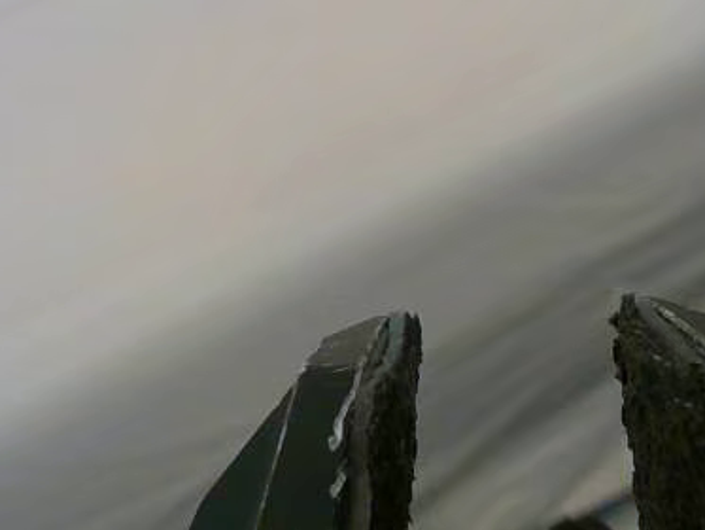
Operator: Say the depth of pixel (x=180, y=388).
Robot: 183 millimetres or so.
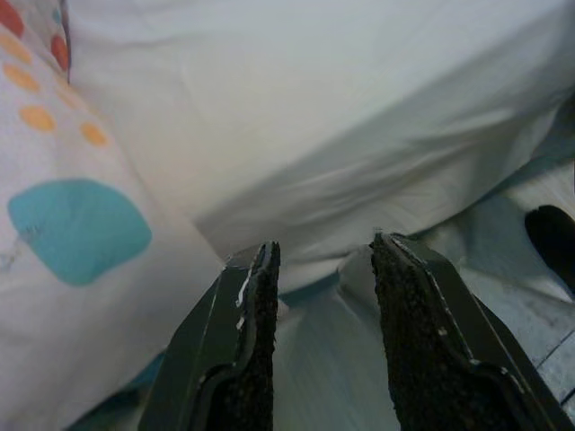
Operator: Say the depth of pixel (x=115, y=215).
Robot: 171 millimetres or so.
